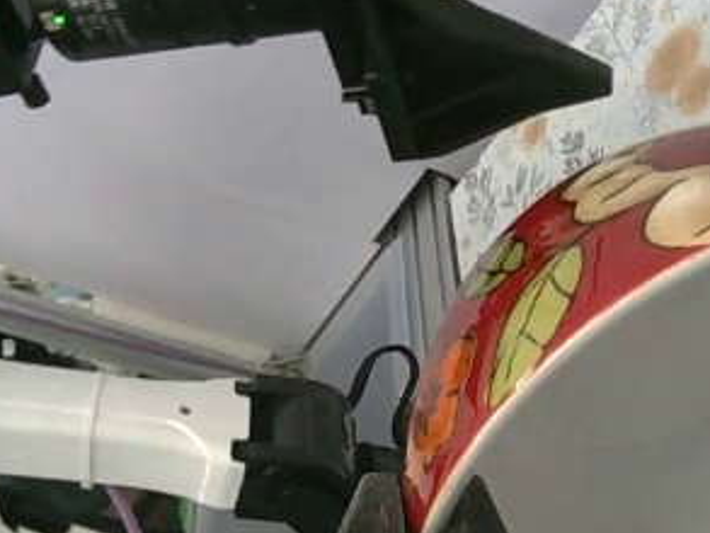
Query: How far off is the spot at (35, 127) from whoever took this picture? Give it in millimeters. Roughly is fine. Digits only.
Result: 788
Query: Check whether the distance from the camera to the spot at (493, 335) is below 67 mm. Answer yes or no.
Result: No
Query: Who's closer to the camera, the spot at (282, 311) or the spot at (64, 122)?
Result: spot at (64, 122)
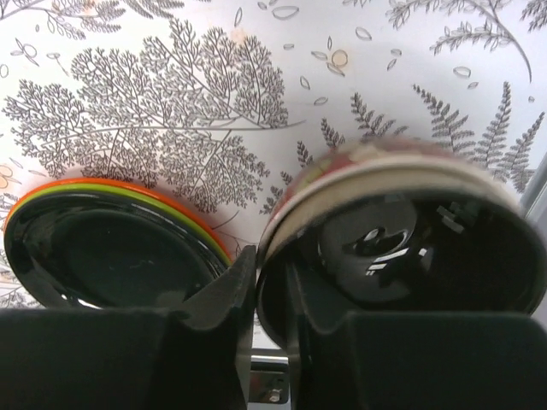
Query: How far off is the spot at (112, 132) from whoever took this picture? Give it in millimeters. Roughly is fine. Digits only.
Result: 184
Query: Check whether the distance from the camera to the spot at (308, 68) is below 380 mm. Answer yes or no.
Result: Yes
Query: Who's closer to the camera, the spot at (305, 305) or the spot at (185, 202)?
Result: spot at (305, 305)
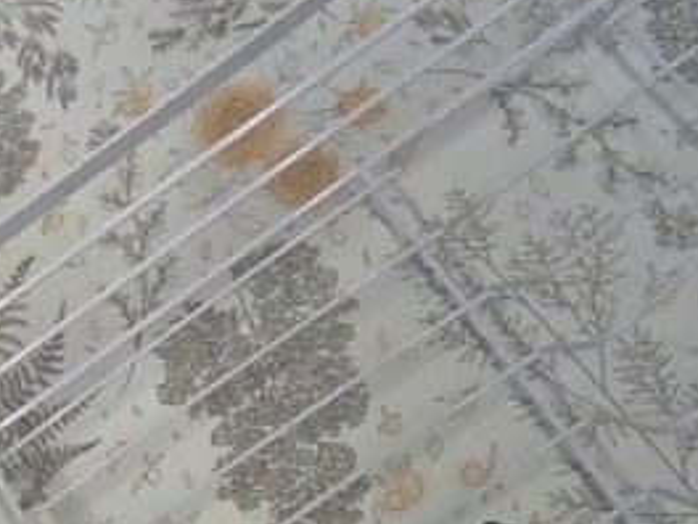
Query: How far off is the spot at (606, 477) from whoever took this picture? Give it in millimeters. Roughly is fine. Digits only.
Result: 388
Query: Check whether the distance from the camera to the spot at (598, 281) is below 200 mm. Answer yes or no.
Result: No
